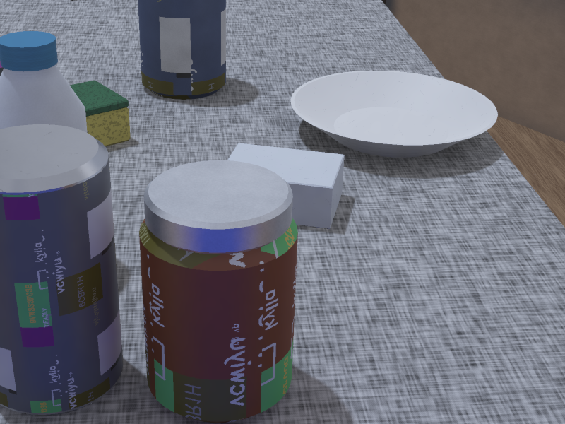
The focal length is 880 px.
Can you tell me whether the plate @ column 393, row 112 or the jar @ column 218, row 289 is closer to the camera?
Should be the jar.
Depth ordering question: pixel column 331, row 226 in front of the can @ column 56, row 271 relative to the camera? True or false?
false
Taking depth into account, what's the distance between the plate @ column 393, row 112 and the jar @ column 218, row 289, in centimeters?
42.3cm
